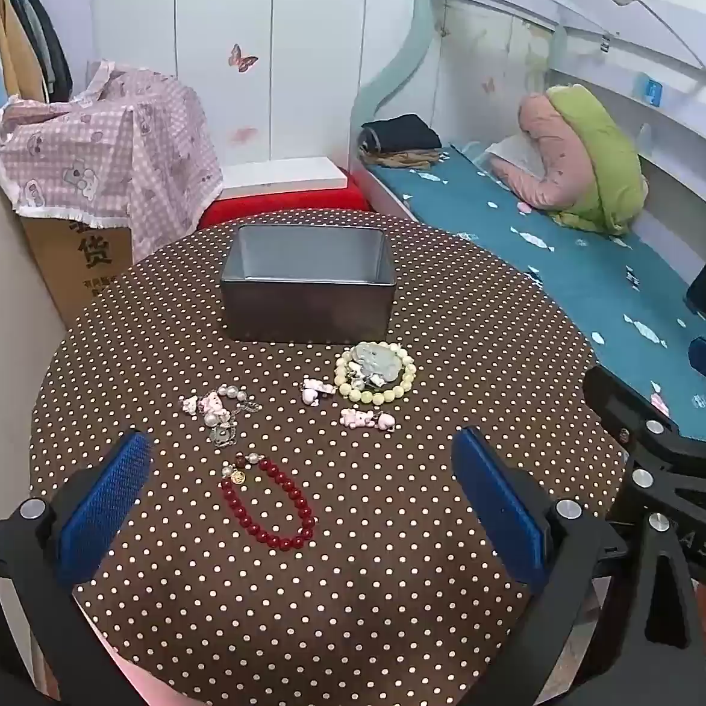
Operator: Which one is less deep in the scene, the brown polka-dot cloth at x=398, y=603 or the pink checked cloth at x=123, y=155? Reply in plain English.
Robot: Of the brown polka-dot cloth at x=398, y=603 and the pink checked cloth at x=123, y=155, the one in front from the camera's view is the brown polka-dot cloth.
Operator: Do you know how wide the grey box at x=294, y=283 is? No need to be exact. Reply in plain English.
Robot: From the image, the width of the grey box at x=294, y=283 is estimated at 14 centimetres.
Operator: Camera distance of the blue sheet at x=592, y=283? No need to be exact. Reply in plain English.
Robot: The blue sheet at x=592, y=283 has a depth from the camera of 93 centimetres.
